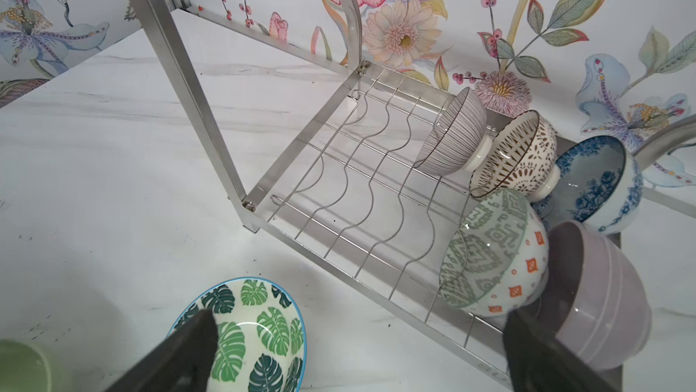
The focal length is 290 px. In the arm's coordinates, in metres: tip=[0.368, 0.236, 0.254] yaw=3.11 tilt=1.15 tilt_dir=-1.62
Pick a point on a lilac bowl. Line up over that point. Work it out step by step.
Lilac bowl: at (603, 295)
Spot straight below the gripper: (345, 384)
Gap right in the picture: about 0.177 m
Gap up in the picture: about 0.038 m
Picture right, in the arm's axes = (cos(yaw), sin(yaw)) = (cos(3.11), sin(3.11)) = (-1.000, 0.032)
Picture up, in the arm's axes = (-sin(yaw), cos(yaw)) = (-0.032, -1.000)
Move = gap right * picture right + gap up * picture up = 0.177 * (-1.000, 0.032) + 0.038 * (-0.032, -1.000) = (-0.178, -0.032) m
Target = tip + move = (0.368, 0.236) + (-0.178, -0.032) = (0.190, 0.204) m
Length of the move = sqrt((-0.178)^2 + (-0.032)^2) = 0.181 m
Lined up before moving (within 0.02 m)? 0.181 >= 0.02, so no
